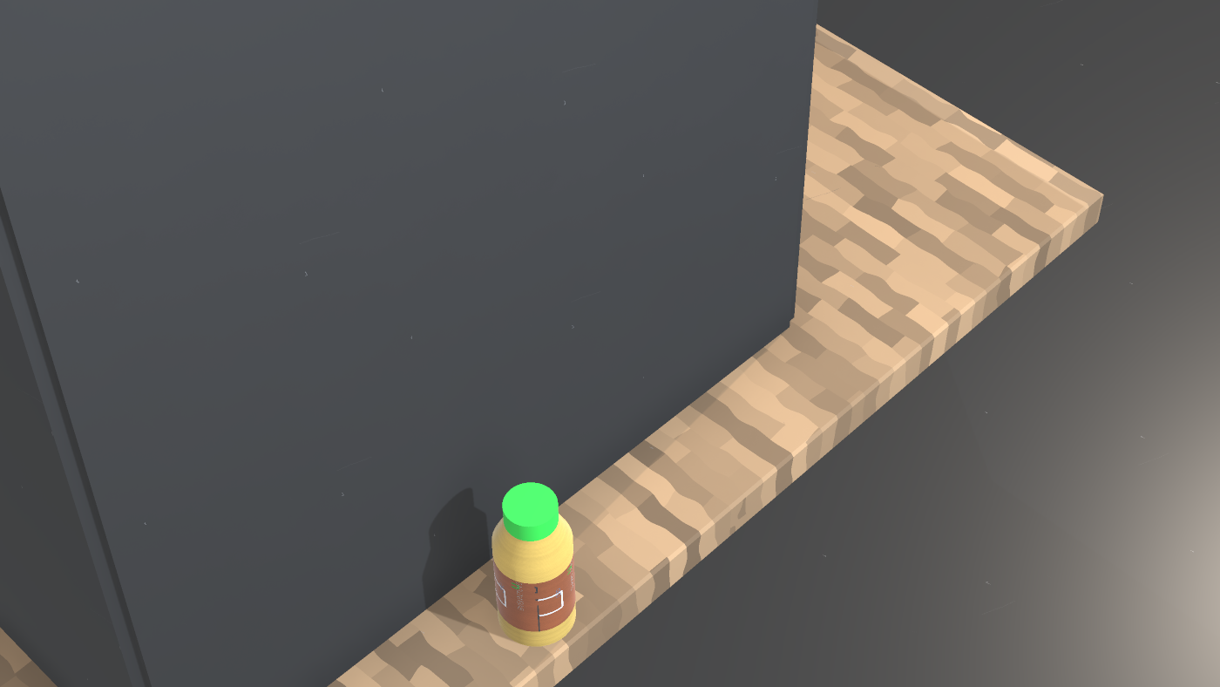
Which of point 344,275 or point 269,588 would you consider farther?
point 269,588

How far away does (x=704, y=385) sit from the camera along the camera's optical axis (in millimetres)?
1363

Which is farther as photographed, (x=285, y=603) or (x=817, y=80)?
(x=817, y=80)

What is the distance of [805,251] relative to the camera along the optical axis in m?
1.449

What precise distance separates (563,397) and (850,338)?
238 millimetres

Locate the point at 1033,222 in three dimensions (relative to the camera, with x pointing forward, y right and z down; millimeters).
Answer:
(1464, 282, -80)

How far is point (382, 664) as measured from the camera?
1.237 m

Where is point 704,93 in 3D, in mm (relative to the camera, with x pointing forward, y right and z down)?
(1176, 51, -133)

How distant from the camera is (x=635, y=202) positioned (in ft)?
3.890

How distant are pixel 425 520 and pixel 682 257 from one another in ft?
0.689

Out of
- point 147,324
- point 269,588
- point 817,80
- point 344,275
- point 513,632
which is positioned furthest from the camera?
point 817,80

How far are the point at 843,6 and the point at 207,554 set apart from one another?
185.8cm

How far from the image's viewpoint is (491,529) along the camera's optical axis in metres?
1.267

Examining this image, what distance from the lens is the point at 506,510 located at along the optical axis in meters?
1.180

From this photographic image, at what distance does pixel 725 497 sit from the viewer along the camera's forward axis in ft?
4.310

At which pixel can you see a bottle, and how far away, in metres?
(533, 567), 1.190 metres

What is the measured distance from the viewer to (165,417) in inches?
39.08

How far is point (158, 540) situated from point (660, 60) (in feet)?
1.144
